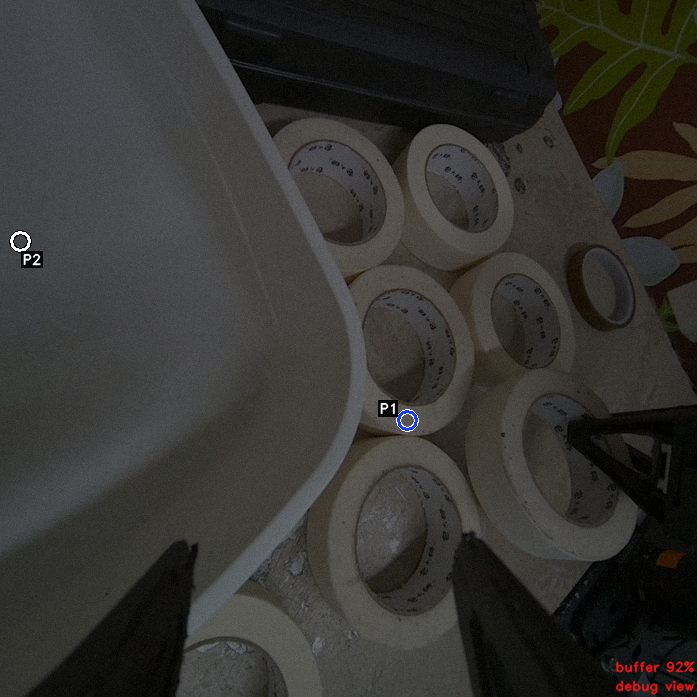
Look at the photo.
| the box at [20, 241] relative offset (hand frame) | left: 18 cm / up: 3 cm / forward: 16 cm |
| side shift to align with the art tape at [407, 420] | right: 5 cm |
